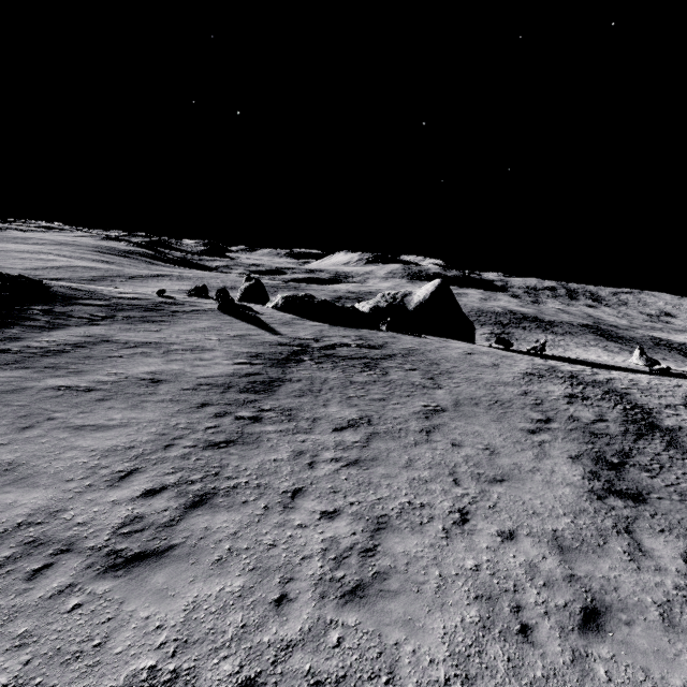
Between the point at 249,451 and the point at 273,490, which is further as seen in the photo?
the point at 249,451

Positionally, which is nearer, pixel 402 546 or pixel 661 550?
pixel 402 546

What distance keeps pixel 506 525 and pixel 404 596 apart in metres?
3.50

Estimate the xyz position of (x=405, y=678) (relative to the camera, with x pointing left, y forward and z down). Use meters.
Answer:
(-0.88, 4.88, 4.76)

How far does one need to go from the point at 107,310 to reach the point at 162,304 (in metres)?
4.48

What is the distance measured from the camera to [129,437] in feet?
32.8

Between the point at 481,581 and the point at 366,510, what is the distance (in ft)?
8.83

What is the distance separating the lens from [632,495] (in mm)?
10078

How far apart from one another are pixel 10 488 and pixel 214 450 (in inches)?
169

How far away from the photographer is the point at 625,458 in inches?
484

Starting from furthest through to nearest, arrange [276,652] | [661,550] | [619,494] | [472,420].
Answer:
[472,420] → [619,494] → [661,550] → [276,652]

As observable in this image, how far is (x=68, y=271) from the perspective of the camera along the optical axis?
73000 mm

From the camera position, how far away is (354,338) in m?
25.2

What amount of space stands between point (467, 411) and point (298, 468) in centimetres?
854

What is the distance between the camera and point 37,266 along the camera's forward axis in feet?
240

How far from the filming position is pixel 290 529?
24.0ft

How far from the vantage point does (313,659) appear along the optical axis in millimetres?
4984

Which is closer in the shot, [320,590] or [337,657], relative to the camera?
[337,657]

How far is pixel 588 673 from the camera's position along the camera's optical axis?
522cm

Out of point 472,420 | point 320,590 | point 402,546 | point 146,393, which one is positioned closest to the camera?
point 320,590

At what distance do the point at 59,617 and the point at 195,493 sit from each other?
3.09 m

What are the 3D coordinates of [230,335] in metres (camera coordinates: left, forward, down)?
(7.06, 21.42, -0.50)

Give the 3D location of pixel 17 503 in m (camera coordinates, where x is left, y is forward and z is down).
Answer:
(6.79, 7.16, 3.35)
